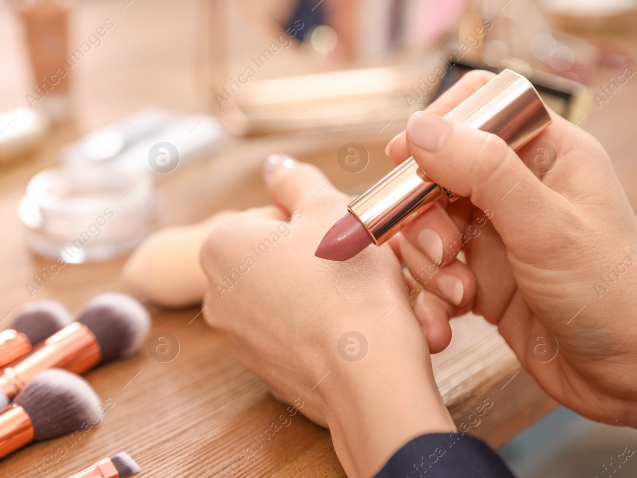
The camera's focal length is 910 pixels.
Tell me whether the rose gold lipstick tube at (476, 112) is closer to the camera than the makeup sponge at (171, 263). yes
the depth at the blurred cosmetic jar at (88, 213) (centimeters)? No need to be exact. The blurred cosmetic jar at (88, 213) sits about 40 centimeters away.
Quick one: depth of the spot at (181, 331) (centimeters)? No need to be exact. Around 36 centimeters.
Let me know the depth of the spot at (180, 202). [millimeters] It's roughly 455 millimeters from the lens.
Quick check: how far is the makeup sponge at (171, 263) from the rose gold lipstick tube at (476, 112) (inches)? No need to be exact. That's roughly 5 inches.
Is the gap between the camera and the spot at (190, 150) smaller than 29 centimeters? no
